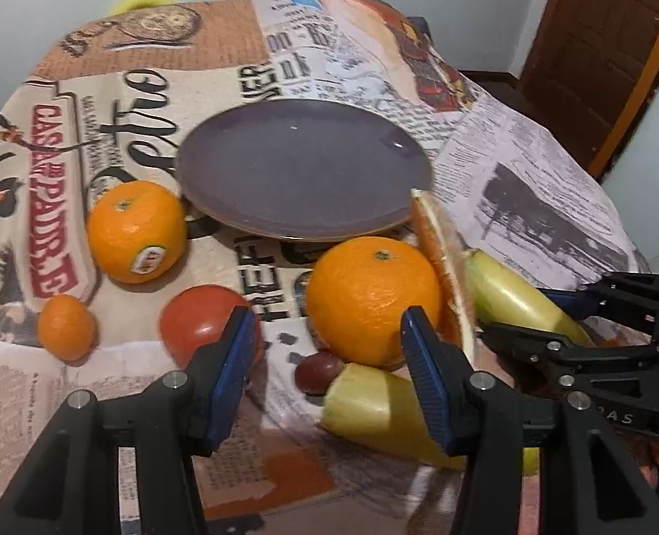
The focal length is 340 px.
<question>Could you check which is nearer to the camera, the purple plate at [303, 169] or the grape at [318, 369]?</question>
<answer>the grape</answer>
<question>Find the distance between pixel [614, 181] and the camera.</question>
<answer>approx. 37.0 inches</answer>
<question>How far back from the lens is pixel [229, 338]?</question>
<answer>approx. 3.9 inches</answer>
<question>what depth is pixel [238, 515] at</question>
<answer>approx. 4.7 inches</answer>
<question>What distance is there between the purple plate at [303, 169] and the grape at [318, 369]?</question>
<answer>approx. 6.4 inches</answer>
